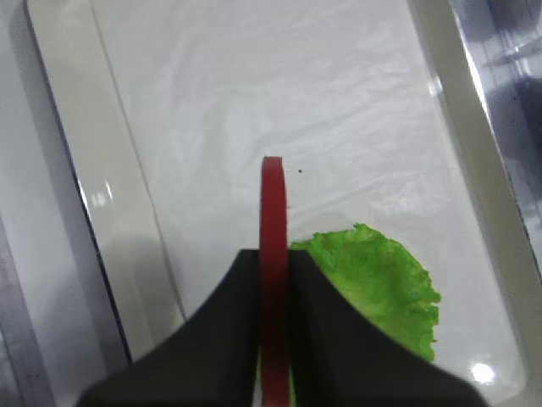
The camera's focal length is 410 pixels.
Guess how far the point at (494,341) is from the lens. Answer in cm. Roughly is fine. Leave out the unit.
28
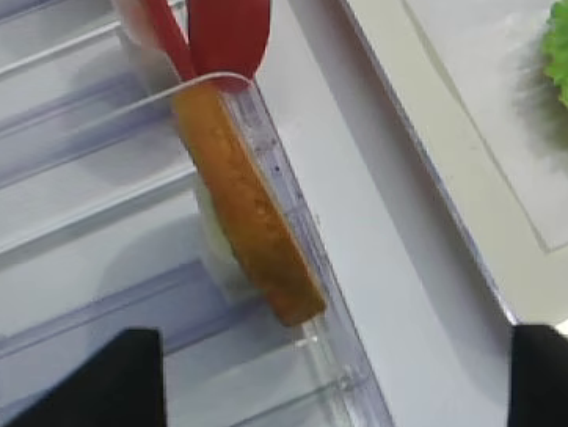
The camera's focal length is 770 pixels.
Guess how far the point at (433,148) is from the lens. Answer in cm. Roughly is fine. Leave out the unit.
35
